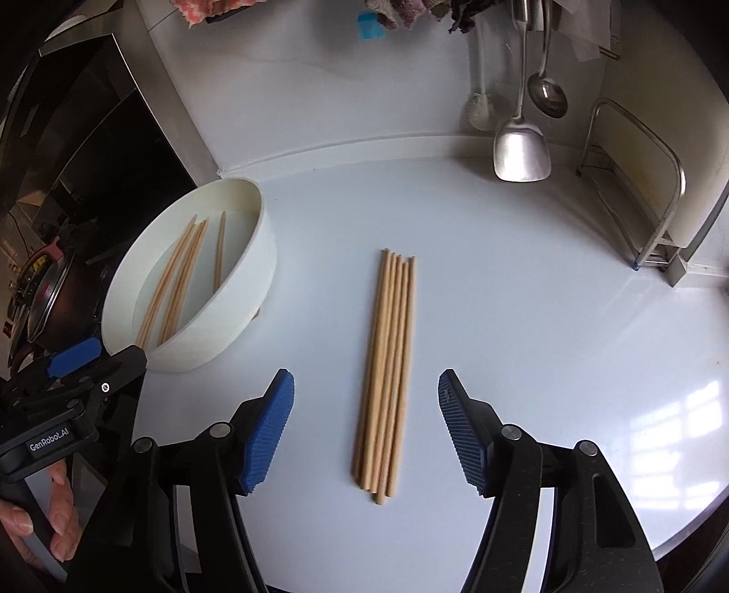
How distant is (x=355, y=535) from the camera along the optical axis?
0.568 ft

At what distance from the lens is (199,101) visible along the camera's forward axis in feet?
1.02

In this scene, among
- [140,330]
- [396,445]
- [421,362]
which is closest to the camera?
[396,445]

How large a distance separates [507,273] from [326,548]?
0.32 m

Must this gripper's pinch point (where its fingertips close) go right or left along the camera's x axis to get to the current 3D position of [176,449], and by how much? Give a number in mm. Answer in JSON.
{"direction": "left", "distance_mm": 62}

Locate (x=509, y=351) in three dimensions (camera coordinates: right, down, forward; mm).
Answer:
(130, 37, 230)

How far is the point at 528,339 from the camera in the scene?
0.23 m

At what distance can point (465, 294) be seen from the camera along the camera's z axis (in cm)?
26.7

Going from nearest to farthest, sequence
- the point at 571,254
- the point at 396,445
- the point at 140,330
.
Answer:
the point at 396,445 < the point at 571,254 < the point at 140,330

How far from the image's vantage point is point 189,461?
6.4cm

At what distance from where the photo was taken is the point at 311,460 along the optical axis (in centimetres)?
21.3

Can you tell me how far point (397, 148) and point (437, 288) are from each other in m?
0.27

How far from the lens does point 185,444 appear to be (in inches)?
2.76

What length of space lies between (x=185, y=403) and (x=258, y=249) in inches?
7.63

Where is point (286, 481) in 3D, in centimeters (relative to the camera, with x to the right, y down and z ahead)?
(-6.9, 14.8, 20.5)

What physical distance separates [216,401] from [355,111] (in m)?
0.44

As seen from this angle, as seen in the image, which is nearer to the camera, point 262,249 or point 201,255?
point 262,249

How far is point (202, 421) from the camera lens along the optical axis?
245mm

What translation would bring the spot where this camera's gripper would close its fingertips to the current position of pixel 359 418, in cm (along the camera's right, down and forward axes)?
(-0.7, 5.4, 9.7)

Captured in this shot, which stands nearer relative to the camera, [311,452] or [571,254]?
[311,452]

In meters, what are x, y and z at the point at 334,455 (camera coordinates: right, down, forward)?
(-0.027, 0.122, 0.212)

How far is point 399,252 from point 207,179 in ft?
1.27

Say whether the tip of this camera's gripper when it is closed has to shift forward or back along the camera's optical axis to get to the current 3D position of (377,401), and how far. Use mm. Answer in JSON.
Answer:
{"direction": "forward", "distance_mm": 97}

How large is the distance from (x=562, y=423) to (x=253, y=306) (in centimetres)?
32.1

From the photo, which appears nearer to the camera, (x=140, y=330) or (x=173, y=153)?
(x=140, y=330)

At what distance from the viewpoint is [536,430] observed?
7.47 inches

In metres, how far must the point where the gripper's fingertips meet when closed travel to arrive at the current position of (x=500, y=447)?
0.07
